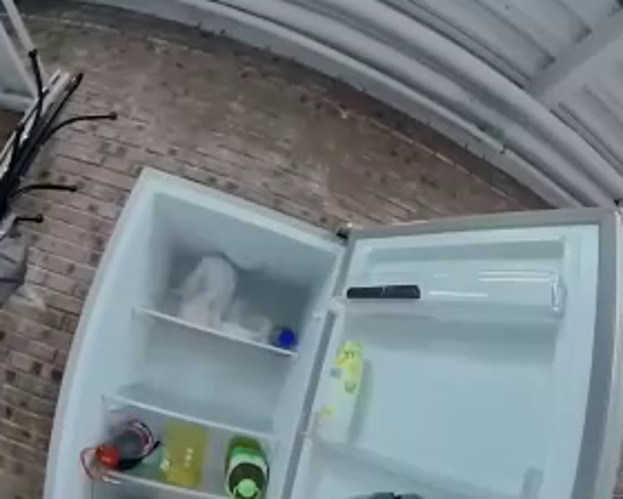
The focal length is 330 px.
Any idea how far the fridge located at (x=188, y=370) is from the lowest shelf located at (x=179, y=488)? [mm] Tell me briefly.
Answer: roughly 391 millimetres
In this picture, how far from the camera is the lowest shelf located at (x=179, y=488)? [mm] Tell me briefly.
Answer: Its depth is about 653 millimetres.
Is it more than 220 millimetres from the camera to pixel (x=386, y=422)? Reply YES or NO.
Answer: YES.
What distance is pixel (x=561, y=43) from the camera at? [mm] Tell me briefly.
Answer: Its depth is about 1330 millimetres.
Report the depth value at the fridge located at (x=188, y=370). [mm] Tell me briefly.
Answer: Depth: 1003 millimetres.
